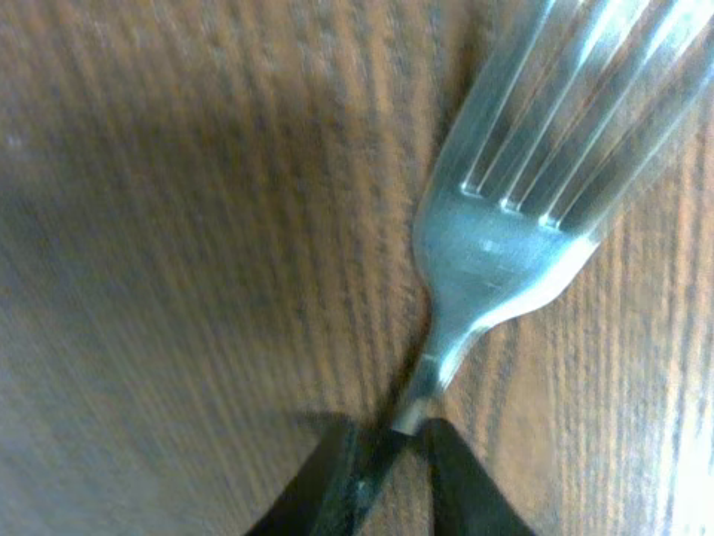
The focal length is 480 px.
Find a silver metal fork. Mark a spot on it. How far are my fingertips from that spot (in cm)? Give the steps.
Where the fingertips would meet: pixel (387, 443), depth ≈ 9.5 cm
Silver metal fork: pixel (536, 179), depth ≈ 7.1 cm
Forward = object depth - fingertip depth = 7.1 - 9.5 = -2.4 cm
Right of the fingertips ≈ 2.2 cm
Down from the fingertips ≈ -4.8 cm
Straight-line distance = √(forward² + right² + down²) = √((-2.4)² + 2.2² + (-4.8)²) = 5.8 cm
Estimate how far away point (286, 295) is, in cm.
8.6
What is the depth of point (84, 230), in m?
0.087
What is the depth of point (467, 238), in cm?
7.6
